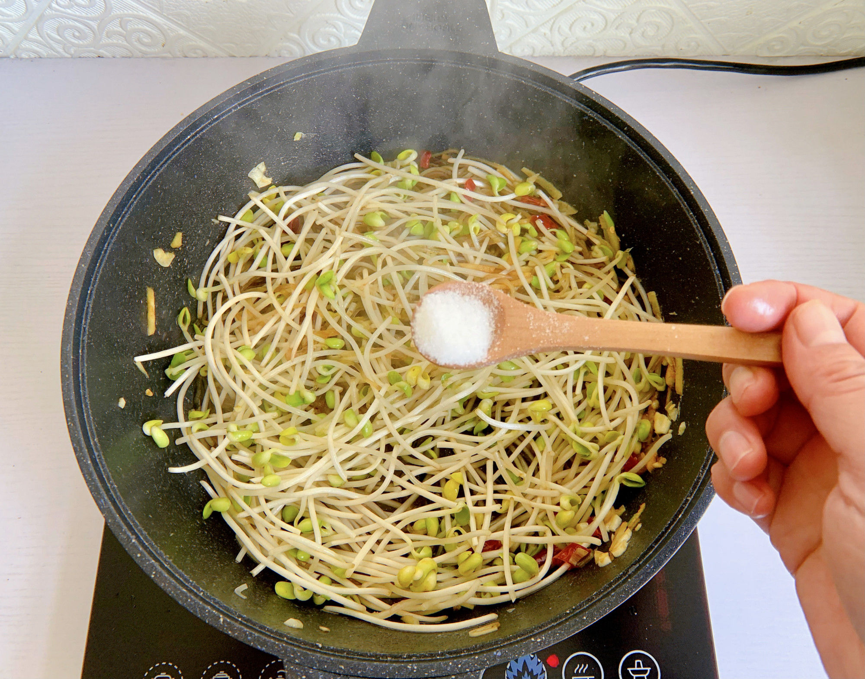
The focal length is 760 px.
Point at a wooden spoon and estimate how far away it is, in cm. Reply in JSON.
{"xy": [598, 333], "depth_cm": 25.1}
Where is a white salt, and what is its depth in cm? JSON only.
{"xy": [452, 328], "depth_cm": 26.6}
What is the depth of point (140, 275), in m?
0.302
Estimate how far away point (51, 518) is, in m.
0.326
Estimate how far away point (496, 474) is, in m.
0.310
